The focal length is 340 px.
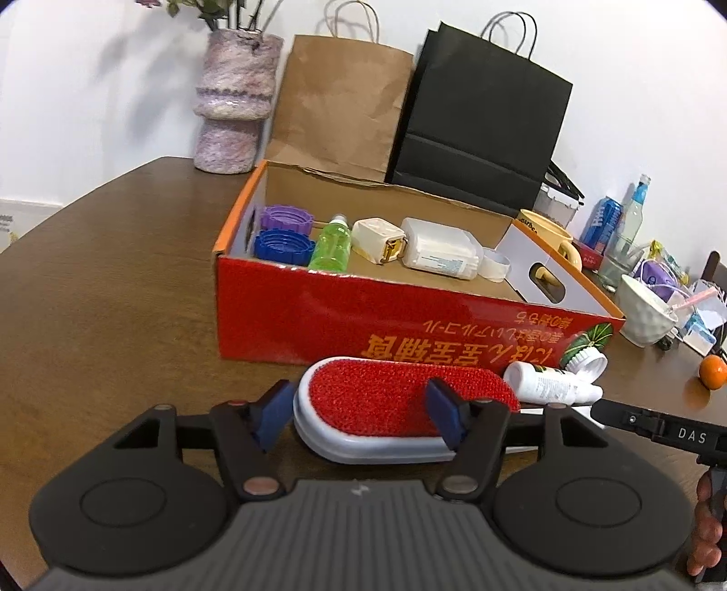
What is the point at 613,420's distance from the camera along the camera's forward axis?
0.550 feet

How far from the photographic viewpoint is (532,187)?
503 millimetres

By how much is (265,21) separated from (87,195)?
1.368ft

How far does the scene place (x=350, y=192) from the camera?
36.8 centimetres

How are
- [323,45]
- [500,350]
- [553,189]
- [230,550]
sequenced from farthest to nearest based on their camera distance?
[553,189] → [323,45] → [500,350] → [230,550]

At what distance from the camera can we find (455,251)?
347mm

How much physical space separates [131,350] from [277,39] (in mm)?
483

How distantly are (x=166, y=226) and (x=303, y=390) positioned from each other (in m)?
0.269

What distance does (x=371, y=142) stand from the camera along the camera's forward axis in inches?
19.55

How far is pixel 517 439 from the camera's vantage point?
91 mm

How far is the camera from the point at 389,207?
0.383 meters

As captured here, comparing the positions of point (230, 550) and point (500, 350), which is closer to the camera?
point (230, 550)

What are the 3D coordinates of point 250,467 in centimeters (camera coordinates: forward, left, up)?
(6.5, 2.5, -3.6)

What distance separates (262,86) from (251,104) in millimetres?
35

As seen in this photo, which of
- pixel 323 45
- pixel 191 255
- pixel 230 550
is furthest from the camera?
pixel 323 45

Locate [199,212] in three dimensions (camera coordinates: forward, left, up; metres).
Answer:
(0.353, 0.189, 0.106)

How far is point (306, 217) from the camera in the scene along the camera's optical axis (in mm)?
348

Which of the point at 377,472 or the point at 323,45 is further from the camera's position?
the point at 323,45

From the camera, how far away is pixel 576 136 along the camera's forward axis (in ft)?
1.790

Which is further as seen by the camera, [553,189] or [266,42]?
[553,189]

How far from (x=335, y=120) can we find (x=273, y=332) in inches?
17.02

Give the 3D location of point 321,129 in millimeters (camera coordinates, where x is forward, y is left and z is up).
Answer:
(493, 66, 280)

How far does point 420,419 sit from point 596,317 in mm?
181
